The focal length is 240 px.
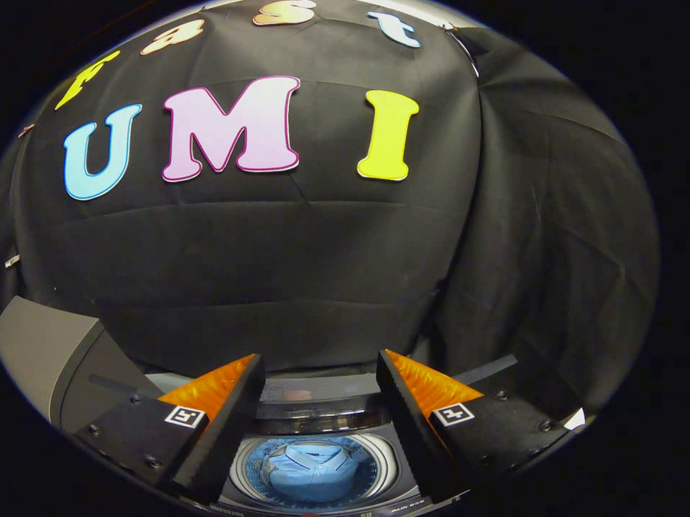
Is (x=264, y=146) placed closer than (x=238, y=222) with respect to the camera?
Yes

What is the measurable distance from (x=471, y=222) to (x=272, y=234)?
60.5 cm

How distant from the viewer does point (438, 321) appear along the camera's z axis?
815 millimetres

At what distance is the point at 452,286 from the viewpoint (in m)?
0.755

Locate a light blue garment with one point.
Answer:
[313,468]

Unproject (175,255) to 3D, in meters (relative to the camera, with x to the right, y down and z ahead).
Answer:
(-0.465, -0.016, 0.528)

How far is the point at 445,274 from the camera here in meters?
0.789

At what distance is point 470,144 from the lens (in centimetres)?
59.6

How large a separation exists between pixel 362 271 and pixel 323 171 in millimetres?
344

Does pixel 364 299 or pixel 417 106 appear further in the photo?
pixel 364 299

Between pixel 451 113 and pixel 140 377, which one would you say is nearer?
pixel 140 377

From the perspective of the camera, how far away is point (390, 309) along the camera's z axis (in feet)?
2.614

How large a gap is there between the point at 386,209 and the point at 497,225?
0.346 metres

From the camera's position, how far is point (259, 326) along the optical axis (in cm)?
69.2

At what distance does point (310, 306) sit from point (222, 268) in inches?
11.64

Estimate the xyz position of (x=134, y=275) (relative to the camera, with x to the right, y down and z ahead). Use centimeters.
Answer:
(-63.7, 5.1, 50.4)

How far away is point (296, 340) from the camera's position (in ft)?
2.485

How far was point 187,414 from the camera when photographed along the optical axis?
54 millimetres
